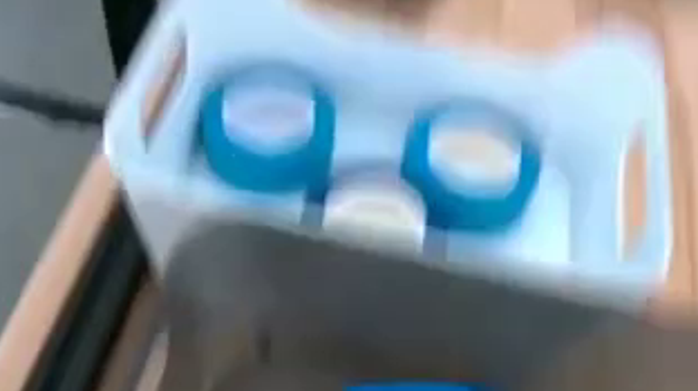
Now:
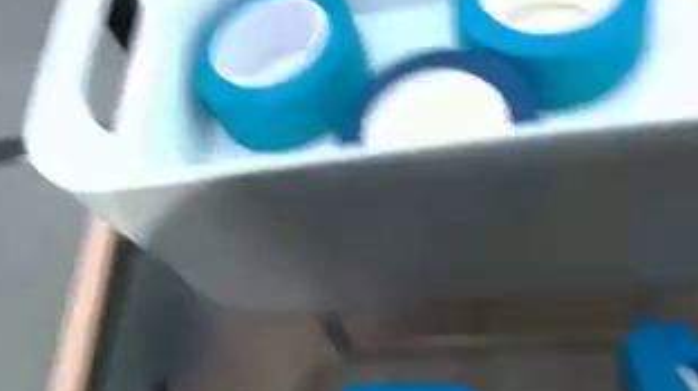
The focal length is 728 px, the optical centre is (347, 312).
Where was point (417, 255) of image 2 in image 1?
[348, 299]
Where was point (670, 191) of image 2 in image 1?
[519, 306]
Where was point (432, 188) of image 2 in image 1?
[381, 260]
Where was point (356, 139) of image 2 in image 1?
[318, 205]
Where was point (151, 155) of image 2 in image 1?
[165, 165]
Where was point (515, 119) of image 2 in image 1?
[431, 229]
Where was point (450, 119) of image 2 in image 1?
[389, 214]
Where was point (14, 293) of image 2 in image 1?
out of view
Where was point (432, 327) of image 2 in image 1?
[335, 353]
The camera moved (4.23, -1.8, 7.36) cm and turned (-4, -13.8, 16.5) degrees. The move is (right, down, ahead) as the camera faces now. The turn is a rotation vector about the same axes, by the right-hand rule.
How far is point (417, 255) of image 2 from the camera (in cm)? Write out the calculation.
Same point in image 1: (348, 299)
Lens distortion: small
With the camera's turn undone = (348, 299) rotated by (4, 13.8, -16.5) degrees = (513, 222)
Shift in x = 513 - 417 = 96 px
Pixels from centre = 513 - 347 = 166 px
Depth = (focal length · move right - pixels from centre · move ahead) / shift = (728 · 4.23 - 166 · 7.36) / 96 = (3079.44 - 1221.76) / 96 = 1857.68 / 96 = 19.4 cm
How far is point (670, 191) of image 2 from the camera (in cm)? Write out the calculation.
Same point in image 1: (519, 306)
Lens distortion: small
With the camera's turn undone = (519, 306) rotated by (4, 13.8, -16.5) degrees = (701, 172)
Shift in x = 701 - 670 = 31 px
Pixels from centre = 701 - 347 = 354 px
Depth = (focal length · move right - pixels from centre · move ahead) / shift = (728 · 4.23 - 354 · 7.36) / 31 = (3079.44 - 2605.44) / 31 = 474 / 31 = 15.3 cm
